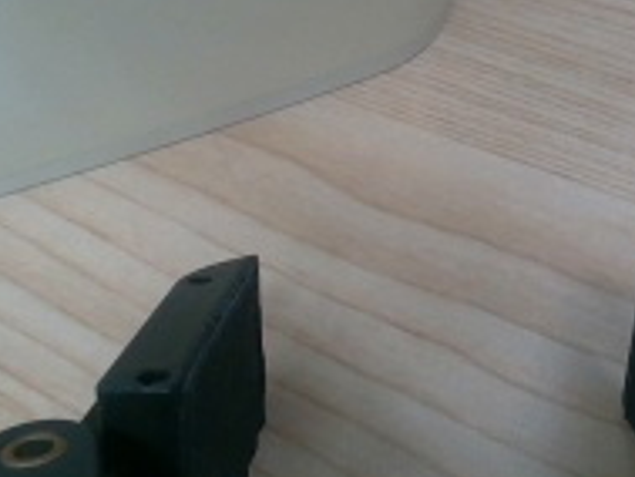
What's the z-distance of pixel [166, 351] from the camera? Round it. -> Relative to the camera, pixel [166, 351] sits at a depth of 7 cm.
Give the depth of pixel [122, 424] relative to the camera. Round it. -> Pixel [122, 424] has a depth from the camera of 7 cm.
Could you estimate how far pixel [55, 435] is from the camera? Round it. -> Looking through the camera, pixel [55, 435] is about 7 cm away.
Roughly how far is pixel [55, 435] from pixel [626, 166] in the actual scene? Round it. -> The actual distance between pixel [55, 435] and pixel [626, 166] is close to 11 cm.
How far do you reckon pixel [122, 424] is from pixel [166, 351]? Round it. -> The direct distance between pixel [122, 424] and pixel [166, 351] works out to 1 cm.
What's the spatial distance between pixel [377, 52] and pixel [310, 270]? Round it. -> In the real scene, pixel [377, 52] and pixel [310, 270] are separated by 5 cm, point to point.
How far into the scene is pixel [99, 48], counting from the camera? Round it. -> The camera sees pixel [99, 48] at a depth of 12 cm.
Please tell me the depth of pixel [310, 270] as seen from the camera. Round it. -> Judging by eye, pixel [310, 270] is 12 cm from the camera.
